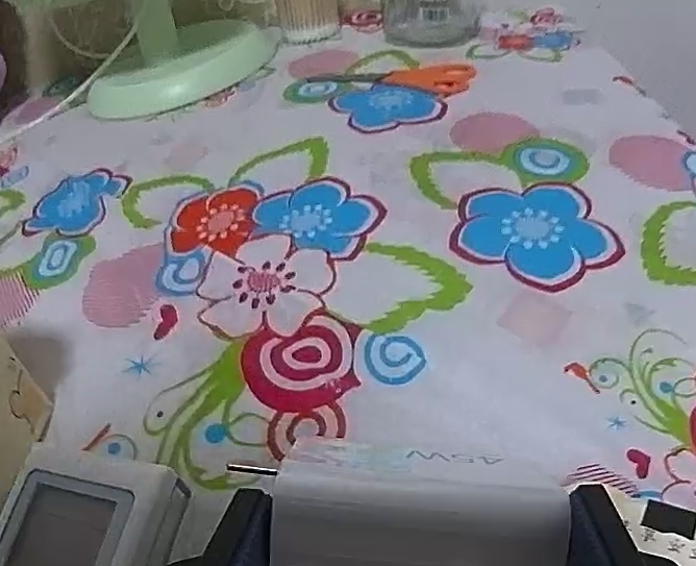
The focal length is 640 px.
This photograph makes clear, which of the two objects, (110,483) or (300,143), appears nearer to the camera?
(110,483)

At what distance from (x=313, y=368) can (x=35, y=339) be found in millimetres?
151

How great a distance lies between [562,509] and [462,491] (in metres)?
0.019

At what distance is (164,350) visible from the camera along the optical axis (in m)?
0.272

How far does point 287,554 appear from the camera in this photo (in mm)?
110

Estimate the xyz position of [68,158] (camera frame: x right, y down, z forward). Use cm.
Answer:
(-21.5, -9.7, 45.4)

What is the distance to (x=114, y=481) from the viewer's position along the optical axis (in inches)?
5.20

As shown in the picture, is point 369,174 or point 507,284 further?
point 369,174

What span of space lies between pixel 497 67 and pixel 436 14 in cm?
7.1

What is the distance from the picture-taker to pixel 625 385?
21.8 centimetres

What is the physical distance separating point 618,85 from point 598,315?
0.238m

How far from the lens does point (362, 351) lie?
0.252 metres

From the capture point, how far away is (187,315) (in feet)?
0.941

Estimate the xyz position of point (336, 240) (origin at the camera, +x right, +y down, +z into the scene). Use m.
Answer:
(-0.006, -0.021, 0.312)

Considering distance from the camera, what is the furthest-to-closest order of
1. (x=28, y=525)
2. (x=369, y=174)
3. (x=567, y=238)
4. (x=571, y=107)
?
(x=571, y=107)
(x=369, y=174)
(x=567, y=238)
(x=28, y=525)

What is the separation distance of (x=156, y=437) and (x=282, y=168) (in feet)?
0.633

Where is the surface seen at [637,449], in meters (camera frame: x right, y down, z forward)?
(0.098, 0.056, 0.197)

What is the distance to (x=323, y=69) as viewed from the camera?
492 mm

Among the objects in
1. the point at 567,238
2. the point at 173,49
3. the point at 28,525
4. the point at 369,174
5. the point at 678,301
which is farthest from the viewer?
the point at 173,49

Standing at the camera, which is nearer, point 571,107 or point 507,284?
point 507,284

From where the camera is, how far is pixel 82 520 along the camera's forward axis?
126 millimetres

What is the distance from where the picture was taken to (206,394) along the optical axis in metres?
0.249

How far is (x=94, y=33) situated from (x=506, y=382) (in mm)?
583
